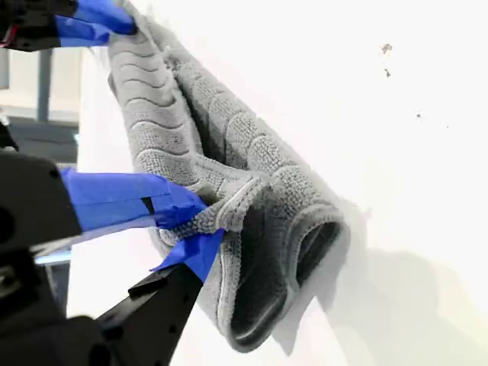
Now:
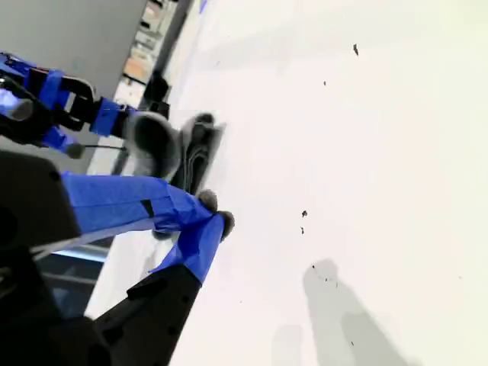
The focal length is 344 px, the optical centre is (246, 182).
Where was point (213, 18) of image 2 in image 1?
out of view
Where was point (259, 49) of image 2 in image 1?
out of view
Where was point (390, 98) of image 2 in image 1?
out of view
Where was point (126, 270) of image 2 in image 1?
[109, 169]
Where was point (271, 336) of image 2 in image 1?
[344, 193]
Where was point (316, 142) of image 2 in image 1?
out of view
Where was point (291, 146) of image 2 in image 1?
out of view
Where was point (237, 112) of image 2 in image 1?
out of view
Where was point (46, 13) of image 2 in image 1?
out of view
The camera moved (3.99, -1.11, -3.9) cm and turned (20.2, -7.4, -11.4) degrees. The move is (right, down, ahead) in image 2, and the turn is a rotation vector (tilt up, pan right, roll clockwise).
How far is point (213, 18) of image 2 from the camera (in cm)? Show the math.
Same point in image 1: out of view, so can't triangulate
Depth ≈ 52.9 cm
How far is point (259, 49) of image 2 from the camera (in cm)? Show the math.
Same point in image 1: out of view, so can't triangulate
Depth ≈ 30.9 cm
